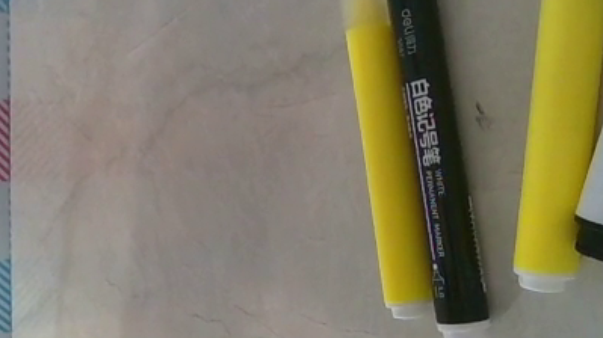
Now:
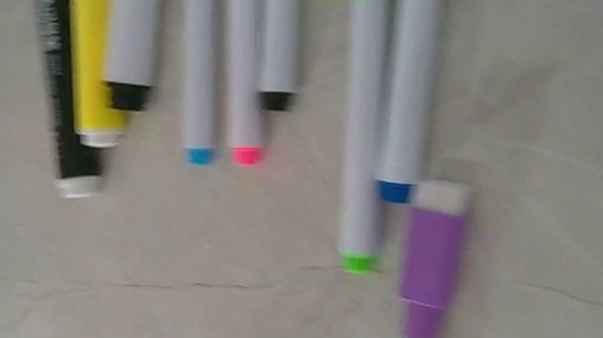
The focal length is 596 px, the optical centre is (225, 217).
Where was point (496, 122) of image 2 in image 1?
out of view
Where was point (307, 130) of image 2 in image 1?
out of view
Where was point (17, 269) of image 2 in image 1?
out of view
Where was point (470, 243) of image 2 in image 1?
out of view
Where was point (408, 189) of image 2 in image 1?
out of view
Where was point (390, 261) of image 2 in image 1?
out of view
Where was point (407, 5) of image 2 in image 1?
out of view
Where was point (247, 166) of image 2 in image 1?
out of view
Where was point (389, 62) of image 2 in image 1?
out of view
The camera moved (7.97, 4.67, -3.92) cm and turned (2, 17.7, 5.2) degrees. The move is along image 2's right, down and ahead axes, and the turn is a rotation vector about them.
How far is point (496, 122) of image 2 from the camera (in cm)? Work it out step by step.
Same point in image 1: out of view, so can't triangulate
Depth by eye ≈ 14.5 cm
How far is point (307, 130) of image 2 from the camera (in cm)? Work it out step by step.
Same point in image 1: out of view, so can't triangulate
Depth by eye ≈ 17.6 cm
